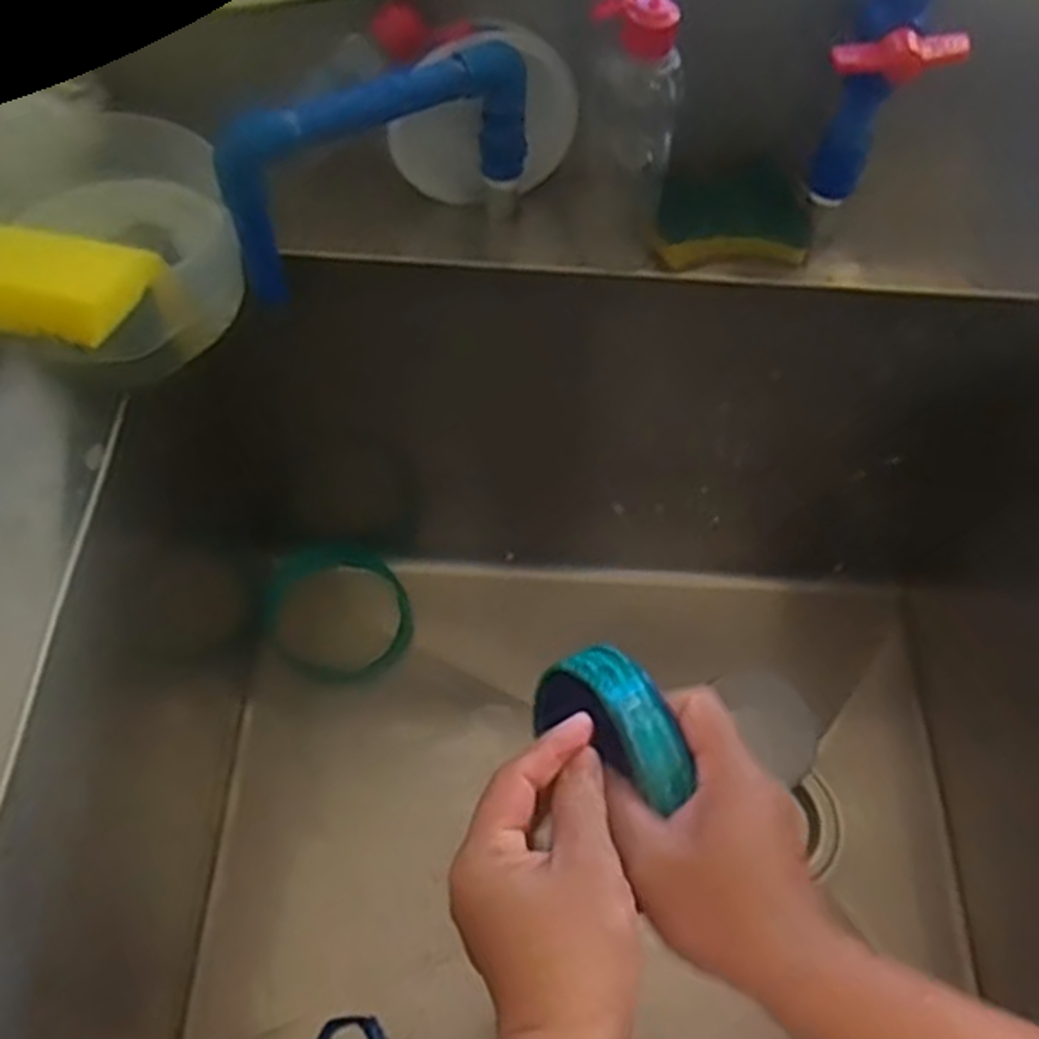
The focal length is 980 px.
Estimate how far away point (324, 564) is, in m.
0.890
